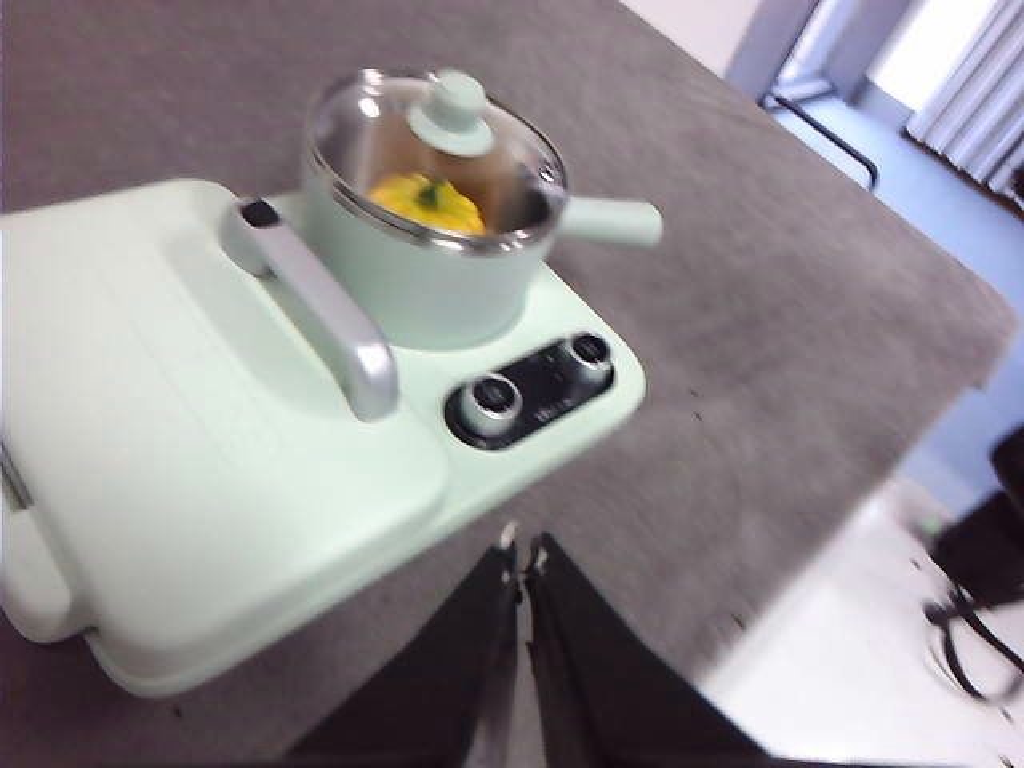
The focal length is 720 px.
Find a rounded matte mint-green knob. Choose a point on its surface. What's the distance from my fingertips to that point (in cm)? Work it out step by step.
Where the fingertips would meet: at (529, 559), depth ≈ 12.3 cm
Rounded matte mint-green knob: at (445, 120), depth ≈ 40.5 cm
Forward = object depth - fingertip depth = 40.5 - 12.3 = 28.2 cm
Right of the fingertips ≈ -4.5 cm
Down from the fingertips ≈ -17.6 cm
Distance = sqrt(forward^2 + right^2 + down^2) = sqrt(28.2^2 + (-4.5)^2 + (-17.6)^2) = 33.5 cm
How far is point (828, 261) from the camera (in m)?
0.771
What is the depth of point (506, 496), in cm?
41.7
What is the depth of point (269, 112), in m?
0.643
